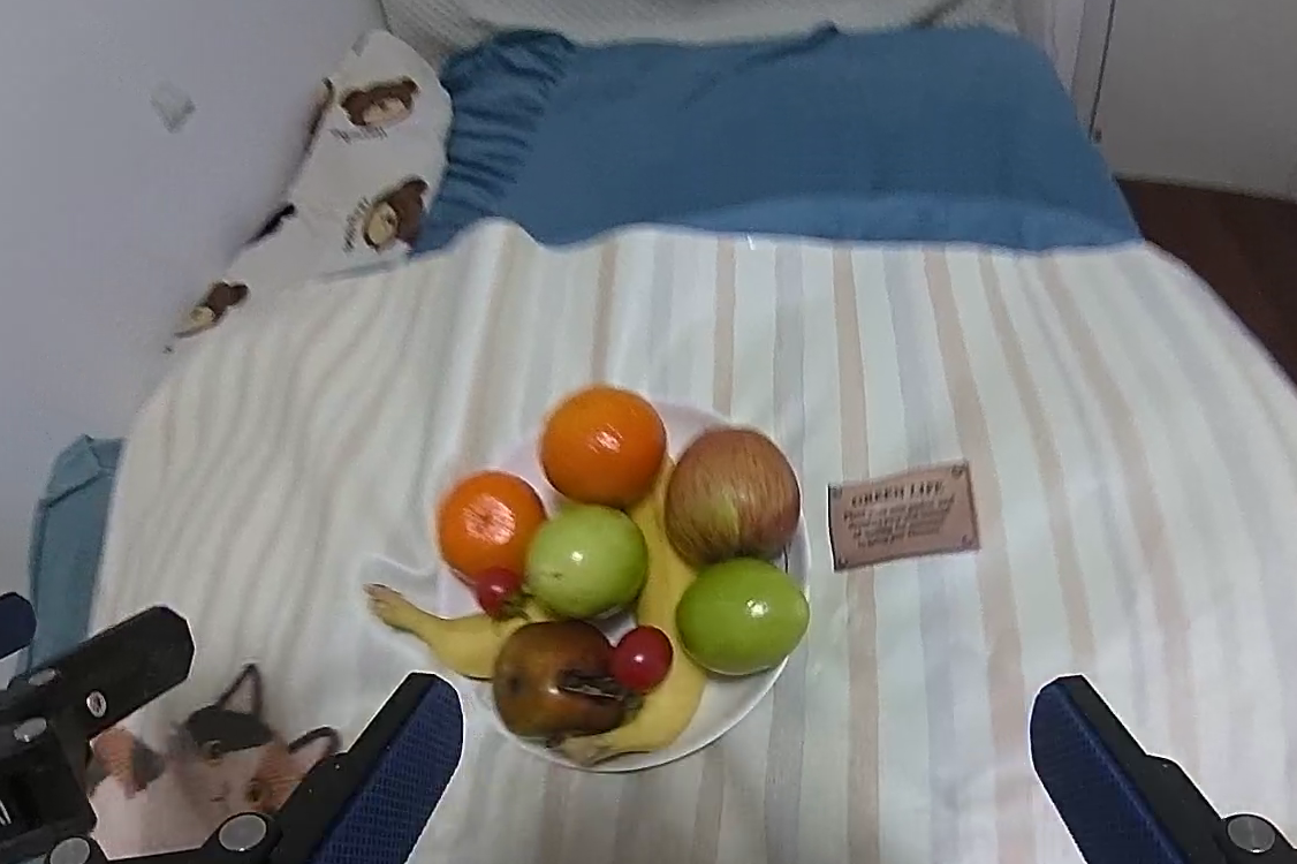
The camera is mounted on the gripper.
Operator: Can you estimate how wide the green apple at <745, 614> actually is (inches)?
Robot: The green apple at <745, 614>: about 2.1 inches.
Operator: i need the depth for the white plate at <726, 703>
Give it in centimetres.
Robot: Approximately 32.7 centimetres.
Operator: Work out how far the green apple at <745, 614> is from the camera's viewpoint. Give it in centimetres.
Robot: Estimated at 30.7 centimetres.
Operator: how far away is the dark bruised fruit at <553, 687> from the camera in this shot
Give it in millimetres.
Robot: Roughly 296 millimetres.
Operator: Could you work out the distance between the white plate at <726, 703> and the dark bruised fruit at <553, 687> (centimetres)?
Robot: Approximately 8.3 centimetres.
